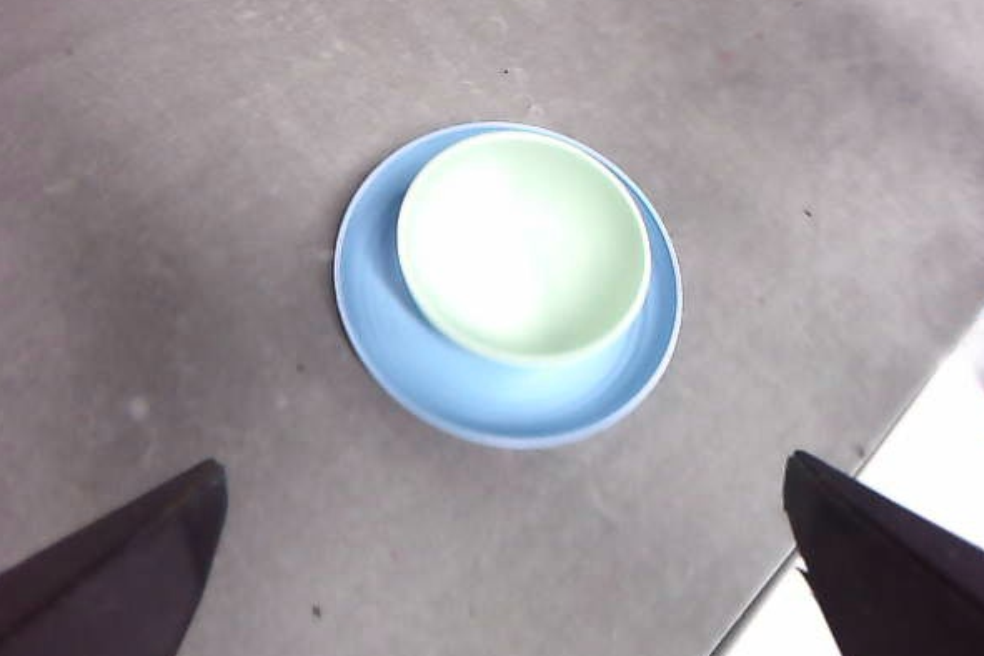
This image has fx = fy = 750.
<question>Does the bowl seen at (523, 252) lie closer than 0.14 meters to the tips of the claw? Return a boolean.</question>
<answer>False</answer>
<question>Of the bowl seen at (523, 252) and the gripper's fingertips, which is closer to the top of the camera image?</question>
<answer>The bowl seen at (523, 252)</answer>
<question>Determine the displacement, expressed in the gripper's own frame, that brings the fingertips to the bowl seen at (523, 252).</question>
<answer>Right 0.008 meters, down 0.065 meters, forward 0.335 meters</answer>
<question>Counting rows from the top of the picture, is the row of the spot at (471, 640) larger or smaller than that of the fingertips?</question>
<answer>Larger</answer>
